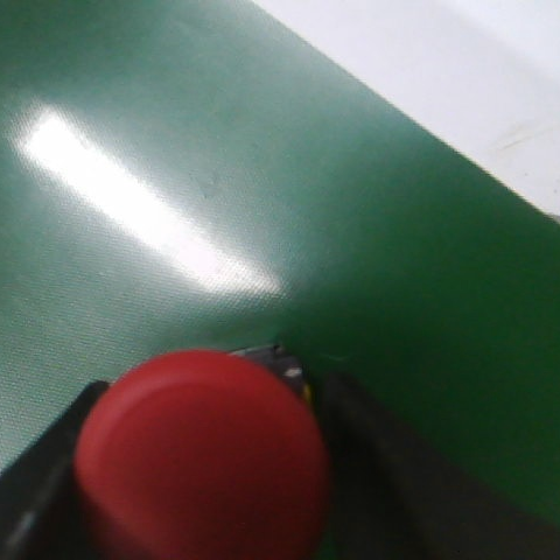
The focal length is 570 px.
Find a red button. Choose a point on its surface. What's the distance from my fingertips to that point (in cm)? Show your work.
Where the fingertips would meet: at (228, 424), depth ≈ 11.7 cm
Red button: at (202, 461), depth ≈ 8.2 cm
Ahead = object depth - fingertip depth = 8.2 - 11.7 = -3.5 cm
Right of the fingertips ≈ -0.5 cm
Down from the fingertips ≈ -0.4 cm
Total distance = √(ahead² + right² + down²) = √((-3.5)² + (-0.5)² + (-0.4)²) = 3.6 cm
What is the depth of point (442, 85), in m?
0.23
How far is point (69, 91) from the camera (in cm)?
16.9
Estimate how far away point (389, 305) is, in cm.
15.6
